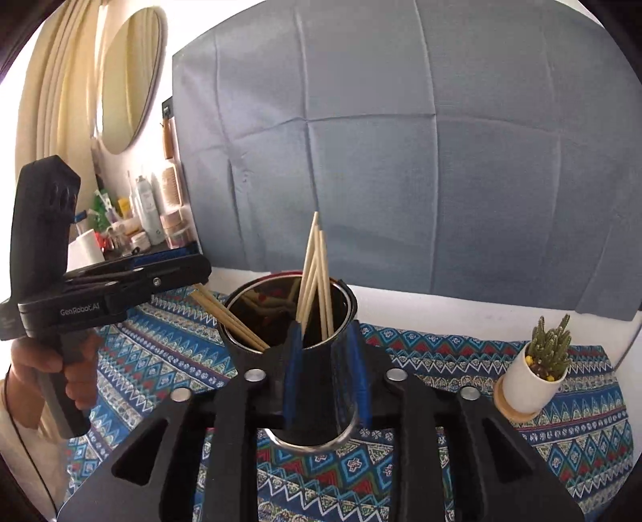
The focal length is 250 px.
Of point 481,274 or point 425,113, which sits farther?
point 481,274

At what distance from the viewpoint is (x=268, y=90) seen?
354mm

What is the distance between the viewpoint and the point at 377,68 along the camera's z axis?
0.27 meters

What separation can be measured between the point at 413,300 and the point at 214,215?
1.573ft

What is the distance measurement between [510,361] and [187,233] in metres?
0.76

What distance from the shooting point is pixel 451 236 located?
35.0 centimetres

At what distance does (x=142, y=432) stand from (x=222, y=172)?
0.53 m

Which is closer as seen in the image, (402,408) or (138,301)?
(402,408)

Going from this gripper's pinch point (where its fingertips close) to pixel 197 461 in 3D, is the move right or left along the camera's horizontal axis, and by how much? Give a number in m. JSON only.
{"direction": "left", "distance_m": 0.038}

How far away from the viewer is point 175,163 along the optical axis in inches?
20.49

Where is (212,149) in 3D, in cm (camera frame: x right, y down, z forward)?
(-23.8, -25.9, 46.2)

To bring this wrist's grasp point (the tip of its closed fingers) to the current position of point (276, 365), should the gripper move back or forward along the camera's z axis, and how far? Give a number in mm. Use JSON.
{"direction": "back", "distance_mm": 44}

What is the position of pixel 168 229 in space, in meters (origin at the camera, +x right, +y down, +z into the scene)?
(-0.408, -0.101, 0.569)

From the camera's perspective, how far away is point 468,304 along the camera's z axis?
1.266 feet

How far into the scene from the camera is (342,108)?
0.33 meters

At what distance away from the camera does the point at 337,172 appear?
1.249 ft

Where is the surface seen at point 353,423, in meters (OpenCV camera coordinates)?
(0.036, 0.170, 0.229)

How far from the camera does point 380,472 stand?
0.18 metres

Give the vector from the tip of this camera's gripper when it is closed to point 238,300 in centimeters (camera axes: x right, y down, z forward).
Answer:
(-7.1, -0.8, 7.2)

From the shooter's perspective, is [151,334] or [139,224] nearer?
[151,334]

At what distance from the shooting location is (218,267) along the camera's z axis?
0.63m

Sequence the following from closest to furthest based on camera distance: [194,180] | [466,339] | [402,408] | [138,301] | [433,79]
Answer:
[402,408] → [138,301] → [433,79] → [466,339] → [194,180]

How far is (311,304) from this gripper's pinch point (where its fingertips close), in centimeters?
8.4

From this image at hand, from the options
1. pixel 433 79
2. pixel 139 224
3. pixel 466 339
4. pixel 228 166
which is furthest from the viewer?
pixel 139 224

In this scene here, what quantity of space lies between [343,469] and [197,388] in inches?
8.68

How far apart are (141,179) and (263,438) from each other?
0.75 m

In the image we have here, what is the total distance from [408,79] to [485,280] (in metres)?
0.34
